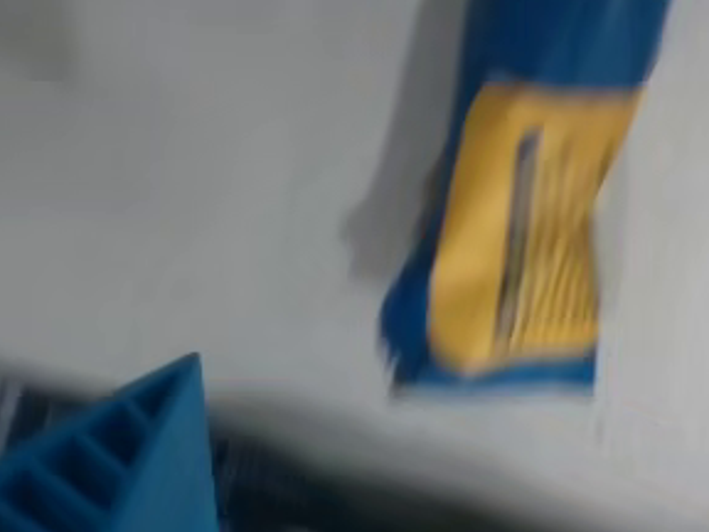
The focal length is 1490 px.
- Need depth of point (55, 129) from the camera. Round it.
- 11 inches
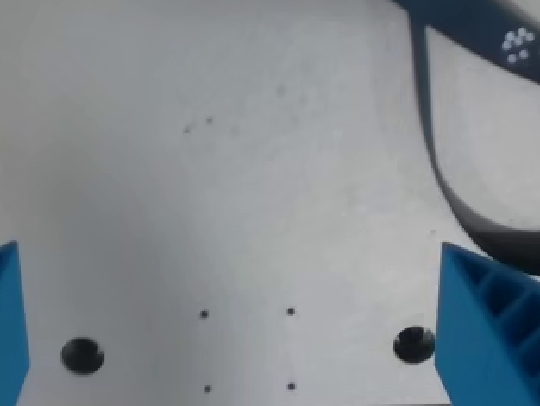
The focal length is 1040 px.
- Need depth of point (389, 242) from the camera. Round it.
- 17 inches
